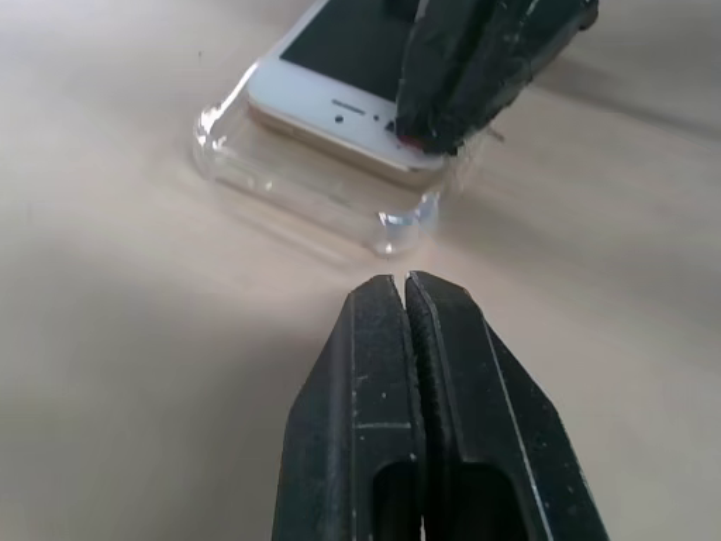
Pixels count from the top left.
point (x=613, y=281) depth value - 11.6 cm
point (x=97, y=150) depth value - 12.6 cm
point (x=410, y=48) z distance from camera - 11.1 cm
farther object (point (x=635, y=123) | point (x=165, y=216)) - point (x=635, y=123)
estimated 3D distance, point (x=410, y=48) to point (x=165, y=216) - 6.2 cm
spatial distance point (x=293, y=83) to point (x=187, y=179) - 3.3 cm
point (x=187, y=179) distance from viewpoint - 12.4 cm
